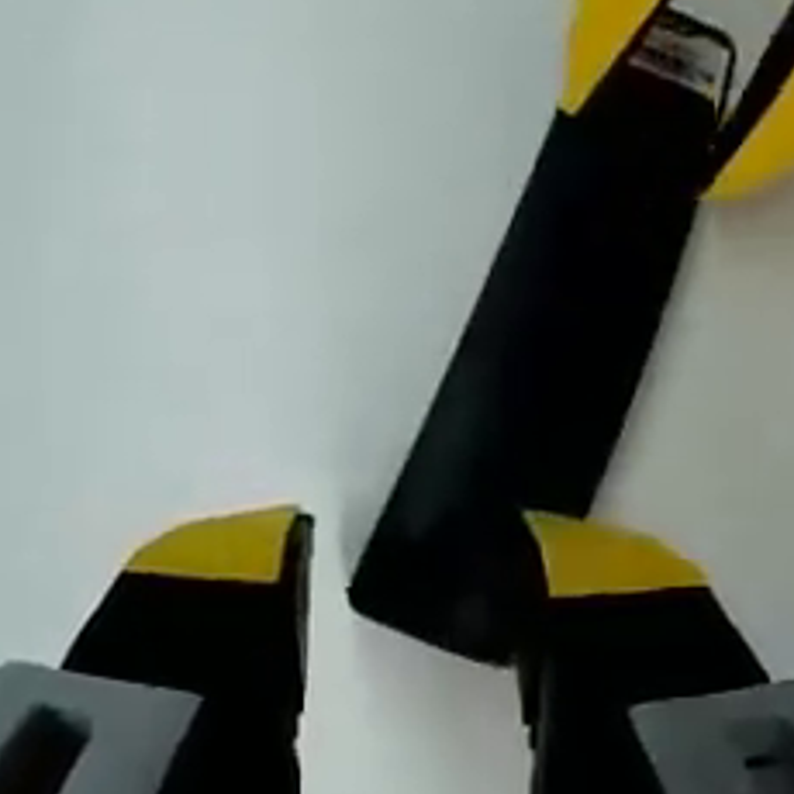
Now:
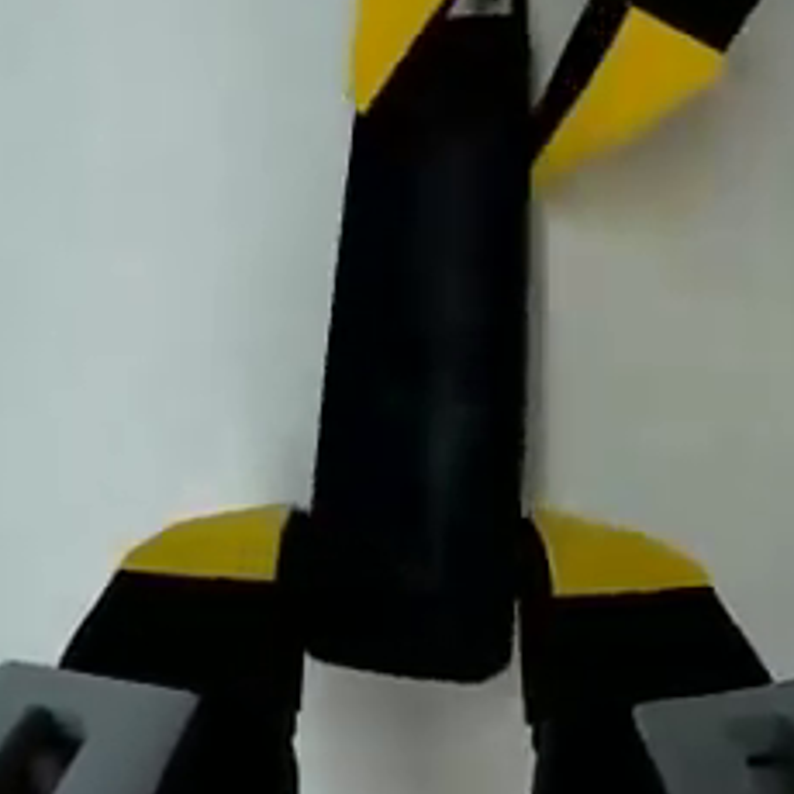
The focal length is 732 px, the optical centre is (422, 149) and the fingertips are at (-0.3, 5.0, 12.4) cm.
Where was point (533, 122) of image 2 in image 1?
[719, 137]
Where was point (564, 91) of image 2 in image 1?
[753, 107]
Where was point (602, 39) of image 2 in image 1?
[791, 56]
